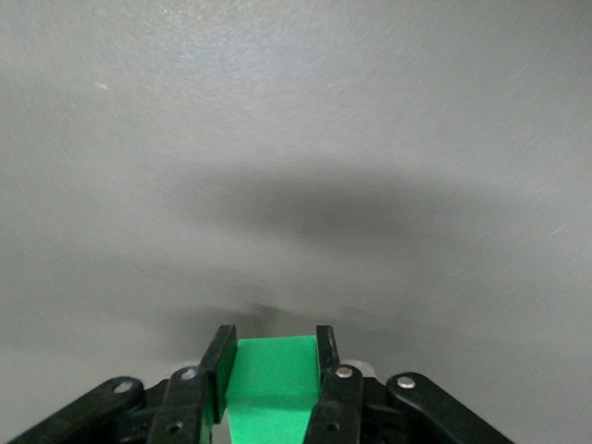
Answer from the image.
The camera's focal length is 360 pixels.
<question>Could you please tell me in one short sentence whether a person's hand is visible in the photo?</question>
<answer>No, there is no person's hand in view.</answer>
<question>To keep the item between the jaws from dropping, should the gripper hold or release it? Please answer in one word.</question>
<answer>Hold</answer>
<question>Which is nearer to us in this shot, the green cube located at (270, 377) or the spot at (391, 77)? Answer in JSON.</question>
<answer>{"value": "green cube located at (270, 377)"}</answer>
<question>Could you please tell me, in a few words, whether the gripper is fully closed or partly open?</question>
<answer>Partly open, holding something</answer>
